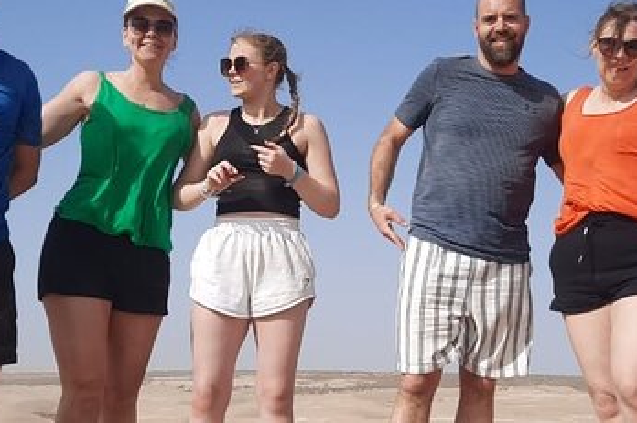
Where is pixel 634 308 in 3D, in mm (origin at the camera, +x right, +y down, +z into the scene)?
(1551, 477, 4435)

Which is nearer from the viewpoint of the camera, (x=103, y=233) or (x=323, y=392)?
(x=103, y=233)

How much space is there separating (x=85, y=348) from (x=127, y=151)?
1.13 metres

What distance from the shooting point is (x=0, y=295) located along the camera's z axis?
4634mm

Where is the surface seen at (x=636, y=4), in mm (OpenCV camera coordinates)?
(1665, -1083, 4798)

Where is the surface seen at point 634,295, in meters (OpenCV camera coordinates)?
(1.56, 0.42, 4.46)

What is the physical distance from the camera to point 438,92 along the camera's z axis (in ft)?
17.2

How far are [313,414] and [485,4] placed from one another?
57.3 ft

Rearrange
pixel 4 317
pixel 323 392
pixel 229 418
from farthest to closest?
1. pixel 323 392
2. pixel 229 418
3. pixel 4 317

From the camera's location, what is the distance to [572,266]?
15.5 feet

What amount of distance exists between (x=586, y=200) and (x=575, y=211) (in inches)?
4.3

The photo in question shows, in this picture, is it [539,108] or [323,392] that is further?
[323,392]

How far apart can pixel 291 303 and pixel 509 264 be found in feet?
4.00

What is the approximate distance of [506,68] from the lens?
5.17 metres

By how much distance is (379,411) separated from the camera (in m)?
22.0

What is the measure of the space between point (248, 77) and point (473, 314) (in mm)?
1872

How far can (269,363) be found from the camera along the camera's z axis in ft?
16.3

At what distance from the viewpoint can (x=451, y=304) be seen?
16.2 feet

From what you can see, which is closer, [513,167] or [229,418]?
[513,167]

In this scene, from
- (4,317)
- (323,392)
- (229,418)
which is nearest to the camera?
(4,317)

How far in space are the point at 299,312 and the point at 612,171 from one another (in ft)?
6.01

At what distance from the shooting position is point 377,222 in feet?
17.3

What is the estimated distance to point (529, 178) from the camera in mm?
5089
